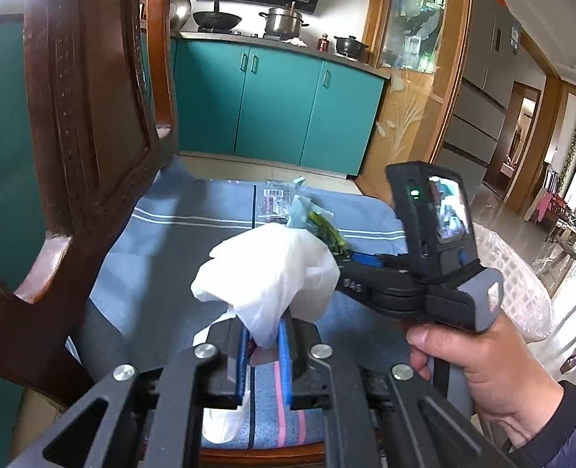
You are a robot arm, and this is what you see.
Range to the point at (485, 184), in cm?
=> around 311.3 centimeters
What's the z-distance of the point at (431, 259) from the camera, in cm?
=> around 14.0 centimeters
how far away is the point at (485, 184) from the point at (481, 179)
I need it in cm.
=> around 207.6 centimeters
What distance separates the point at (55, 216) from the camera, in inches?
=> around 4.8 inches
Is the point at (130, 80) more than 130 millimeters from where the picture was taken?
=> yes
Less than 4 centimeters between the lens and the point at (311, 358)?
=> no
